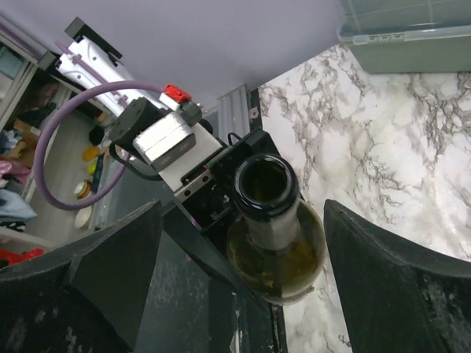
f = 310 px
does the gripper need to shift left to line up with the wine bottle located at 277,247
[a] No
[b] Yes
[a]
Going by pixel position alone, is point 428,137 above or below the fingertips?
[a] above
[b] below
[a]
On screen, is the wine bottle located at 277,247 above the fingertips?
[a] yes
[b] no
[b]
